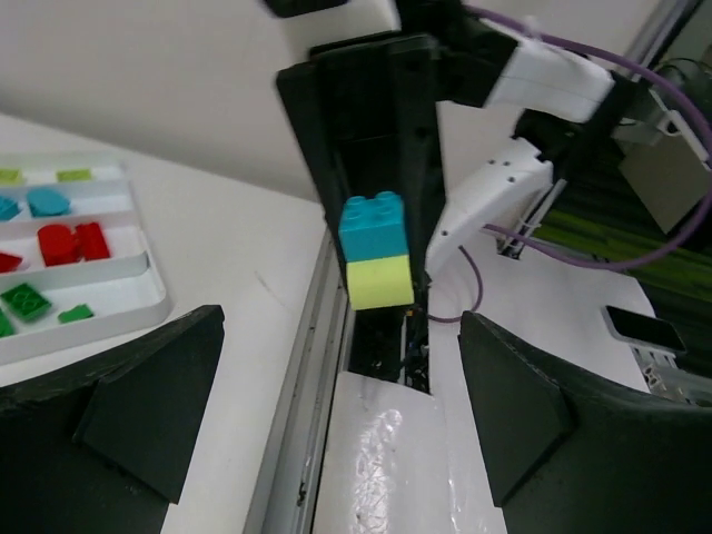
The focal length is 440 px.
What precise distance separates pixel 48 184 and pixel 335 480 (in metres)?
0.573

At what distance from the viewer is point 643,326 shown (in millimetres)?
797

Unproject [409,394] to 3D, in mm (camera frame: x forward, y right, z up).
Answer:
(570, 70, -161)

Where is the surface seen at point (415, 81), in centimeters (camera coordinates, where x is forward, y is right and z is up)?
(21.3, 2.9, 9.2)

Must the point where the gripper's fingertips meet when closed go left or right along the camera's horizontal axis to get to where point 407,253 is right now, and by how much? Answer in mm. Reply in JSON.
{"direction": "right", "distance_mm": 32}

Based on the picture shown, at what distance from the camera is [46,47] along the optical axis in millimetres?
720

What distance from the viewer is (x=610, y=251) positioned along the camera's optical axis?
8.819ft

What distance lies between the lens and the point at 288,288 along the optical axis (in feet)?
2.139

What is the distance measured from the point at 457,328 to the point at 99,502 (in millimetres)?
640

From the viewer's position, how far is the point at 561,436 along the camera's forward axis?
0.076 meters

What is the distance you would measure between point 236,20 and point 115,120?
0.317 m

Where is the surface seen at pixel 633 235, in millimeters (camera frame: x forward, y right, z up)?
(2944, 1887, 243)

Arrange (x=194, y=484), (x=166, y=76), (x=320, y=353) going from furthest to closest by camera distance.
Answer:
1. (x=166, y=76)
2. (x=320, y=353)
3. (x=194, y=484)

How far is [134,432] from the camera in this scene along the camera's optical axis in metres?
0.093

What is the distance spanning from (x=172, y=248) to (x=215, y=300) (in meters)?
0.117

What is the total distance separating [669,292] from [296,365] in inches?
109.54

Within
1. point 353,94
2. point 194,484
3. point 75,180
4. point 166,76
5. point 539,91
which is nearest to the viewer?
point 353,94

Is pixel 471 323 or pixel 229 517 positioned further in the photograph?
pixel 229 517

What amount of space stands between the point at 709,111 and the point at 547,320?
0.383m

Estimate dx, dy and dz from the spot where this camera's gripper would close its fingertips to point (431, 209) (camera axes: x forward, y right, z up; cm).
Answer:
(11.2, 5.1, 5.3)

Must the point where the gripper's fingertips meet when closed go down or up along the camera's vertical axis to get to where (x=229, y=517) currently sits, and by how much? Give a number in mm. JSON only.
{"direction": "down", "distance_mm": 224}

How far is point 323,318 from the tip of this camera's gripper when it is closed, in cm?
49.5

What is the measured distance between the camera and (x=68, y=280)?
0.545 metres

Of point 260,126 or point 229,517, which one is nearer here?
point 229,517

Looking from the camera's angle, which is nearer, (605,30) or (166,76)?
(605,30)

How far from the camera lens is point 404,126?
222mm

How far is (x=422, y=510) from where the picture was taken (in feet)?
1.548
